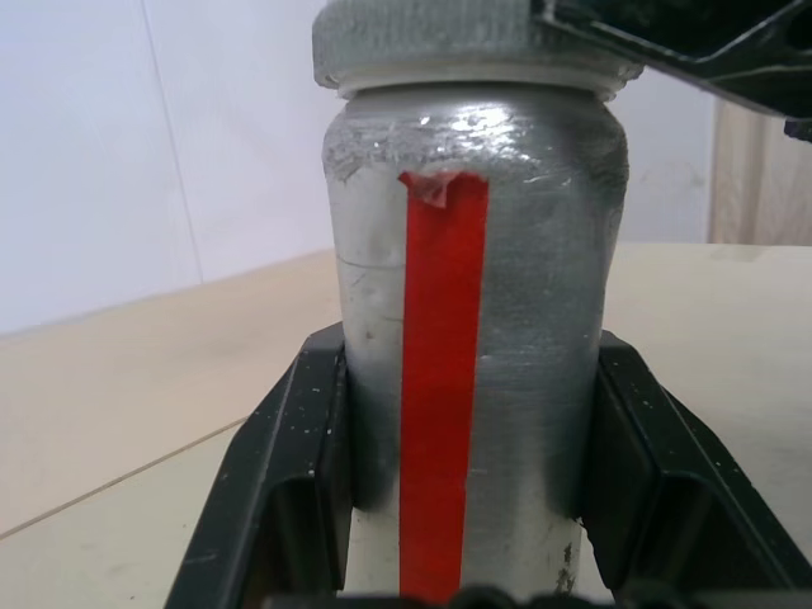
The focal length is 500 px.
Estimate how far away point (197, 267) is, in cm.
61.2
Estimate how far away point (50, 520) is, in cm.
21.8
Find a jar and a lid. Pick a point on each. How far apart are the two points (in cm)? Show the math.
Jar: pixel (471, 316), depth ≈ 6.1 cm
Lid: pixel (433, 45), depth ≈ 5.5 cm
Gap across the image ≈ 3.1 cm
Depth gap = 6.1 - 5.5 = 0.6 cm
Total distance = √(gap across the image² + depth gap²) = √(3.1² + 0.6²) = 3.2 cm
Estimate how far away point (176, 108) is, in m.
0.569
